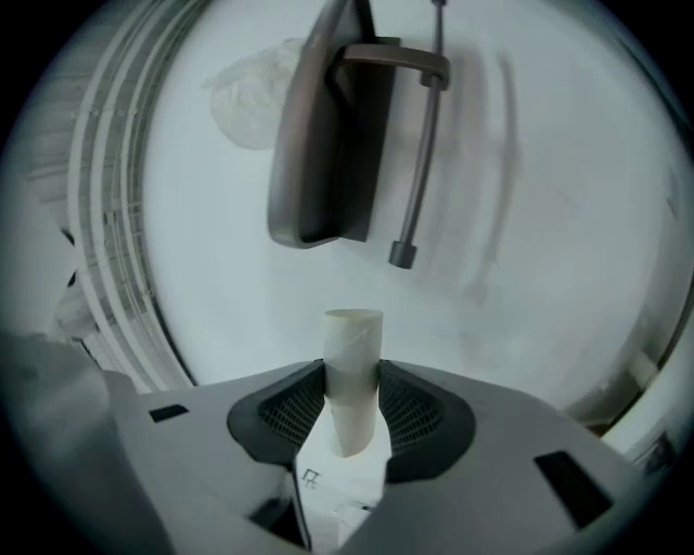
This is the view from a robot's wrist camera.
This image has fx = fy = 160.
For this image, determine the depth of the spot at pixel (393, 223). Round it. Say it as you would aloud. Sixteen centimetres.
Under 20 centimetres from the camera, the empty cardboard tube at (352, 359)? Yep.
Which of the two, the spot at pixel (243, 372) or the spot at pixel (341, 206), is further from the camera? The spot at pixel (243, 372).
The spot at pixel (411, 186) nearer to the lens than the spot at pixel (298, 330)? Yep.
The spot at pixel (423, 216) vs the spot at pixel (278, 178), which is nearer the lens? The spot at pixel (278, 178).
